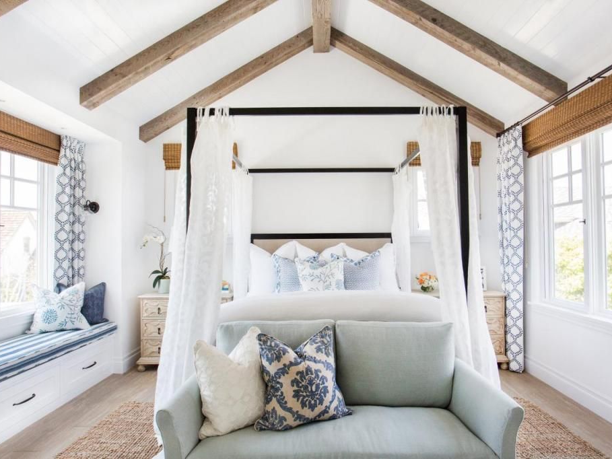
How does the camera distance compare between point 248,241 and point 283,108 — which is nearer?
point 283,108

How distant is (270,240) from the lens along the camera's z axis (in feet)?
13.3

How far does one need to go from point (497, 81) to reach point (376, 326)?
2.68 m

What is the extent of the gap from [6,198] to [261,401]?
2814 millimetres

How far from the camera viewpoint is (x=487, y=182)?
4066 millimetres

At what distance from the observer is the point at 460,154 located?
2193mm

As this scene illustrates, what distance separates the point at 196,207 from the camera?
2095mm

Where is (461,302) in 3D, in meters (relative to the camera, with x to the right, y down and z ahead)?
(0.88, 0.41, 2.06)

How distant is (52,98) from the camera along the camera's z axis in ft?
8.94

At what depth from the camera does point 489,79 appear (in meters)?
3.36

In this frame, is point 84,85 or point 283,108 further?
point 84,85

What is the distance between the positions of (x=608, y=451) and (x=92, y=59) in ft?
14.2

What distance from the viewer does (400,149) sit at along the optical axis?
13.6 feet

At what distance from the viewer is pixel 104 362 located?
346 centimetres

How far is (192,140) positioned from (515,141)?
3.00m

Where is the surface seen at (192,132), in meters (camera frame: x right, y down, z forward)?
(-0.68, -0.59, 2.24)

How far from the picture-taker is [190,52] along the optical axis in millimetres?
3322

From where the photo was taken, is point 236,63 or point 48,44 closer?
point 48,44

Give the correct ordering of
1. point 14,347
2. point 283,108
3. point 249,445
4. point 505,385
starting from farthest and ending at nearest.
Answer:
point 505,385
point 14,347
point 283,108
point 249,445

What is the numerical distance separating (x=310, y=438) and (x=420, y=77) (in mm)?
3643

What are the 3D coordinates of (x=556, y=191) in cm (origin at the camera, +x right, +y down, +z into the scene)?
(228, -35, 329)

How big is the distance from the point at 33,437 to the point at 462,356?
2757 mm

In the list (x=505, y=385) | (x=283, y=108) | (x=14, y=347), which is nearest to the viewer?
(x=283, y=108)
